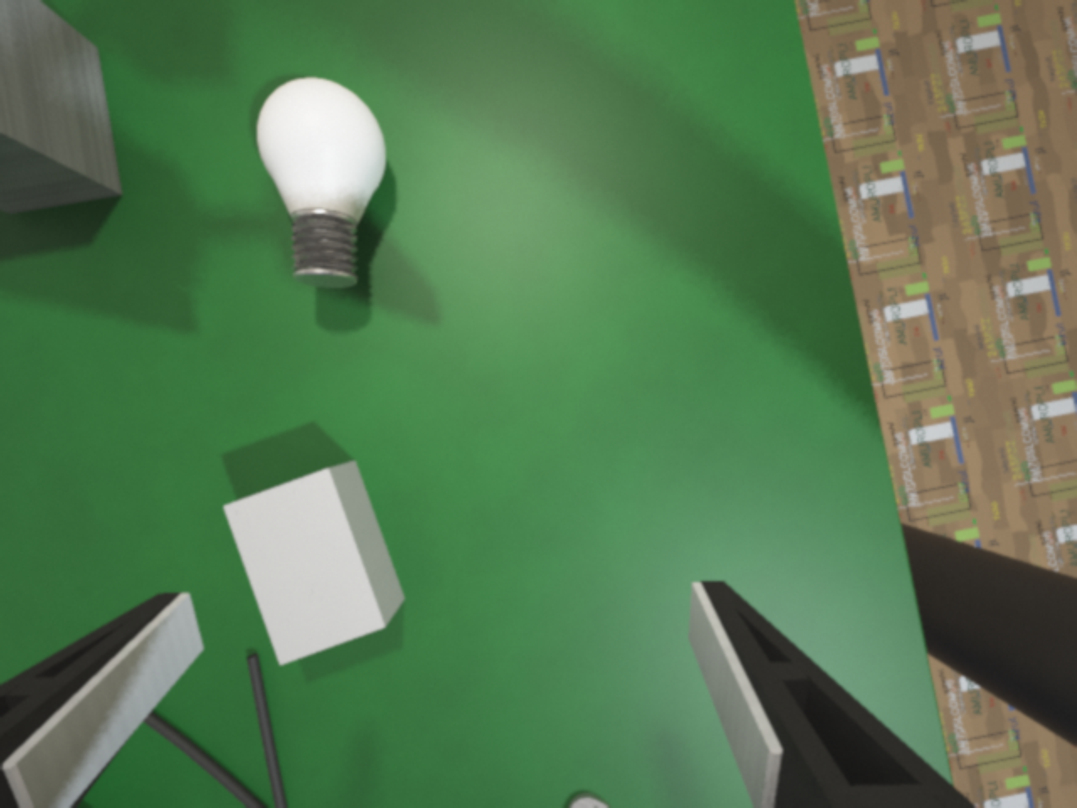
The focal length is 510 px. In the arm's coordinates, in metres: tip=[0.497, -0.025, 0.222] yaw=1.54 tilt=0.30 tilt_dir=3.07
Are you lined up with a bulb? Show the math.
Bulb: pixel (322, 172)
Going straight down, the gripper lands at: (496, 496)
Error right in the image ≈ -0.062 m
Error up in the image ≈ 0.134 m
Image right, in the arm's axes = (cos(yaw), sin(yaw)) = (cos(1.54), sin(1.54)) = (0.031, 1.000)
Image up, in the arm's axes = (-sin(yaw), cos(yaw)) = (-1.000, 0.031)
Move = error right × image right + error up × image up = -0.062 × (0.031, 1.000) + 0.134 × (-1.000, 0.031) = (-0.136, -0.058) m
Target = tip + move = (0.497, -0.025) + (-0.136, -0.058) = (0.361, -0.083) m
Distance to move = √((-0.136)² + (-0.058)²) = 0.148 m
Lined up (within 0.02 m)? 0.148 ≥ 0.02, so no
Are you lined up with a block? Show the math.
Block: pixel (317, 561)
Going straight down, the gripper lands at: (496, 496)
Error right in the image ≈ -0.071 m
Error up in the image ≈ -0.020 m
Image right, in the arm's axes = (cos(yaw), sin(yaw)) = (cos(1.54), sin(1.54)) = (0.031, 1.000)
Image up, in the arm's axes = (-sin(yaw), cos(yaw)) = (-1.000, 0.031)
Move = error right × image right + error up × image up = -0.071 × (0.031, 1.000) + (-0.020) × (-1.000, 0.031) = (0.018, -0.072) m
Target = tip + move = (0.497, -0.025) + (0.018, -0.072) = (0.515, -0.097) m
Distance to move = √(0.018² + (-0.072)²) = 0.074 m
Lined up (within 0.02 m)? 0.074 ≥ 0.02, so no
